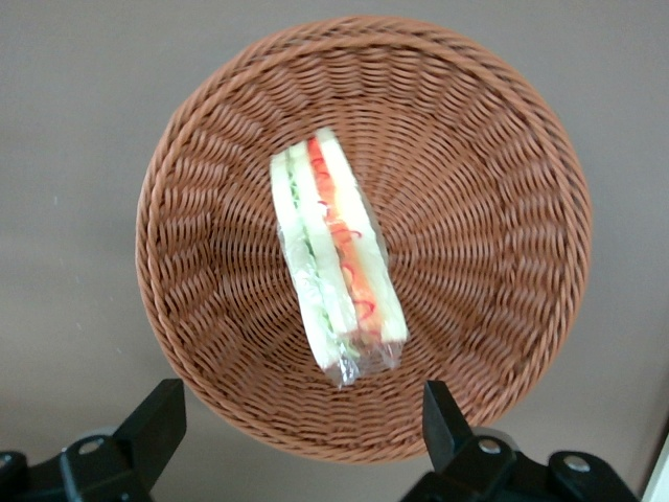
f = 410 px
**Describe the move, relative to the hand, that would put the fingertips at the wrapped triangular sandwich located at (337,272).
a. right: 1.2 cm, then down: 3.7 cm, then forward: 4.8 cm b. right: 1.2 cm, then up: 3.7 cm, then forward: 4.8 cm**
b

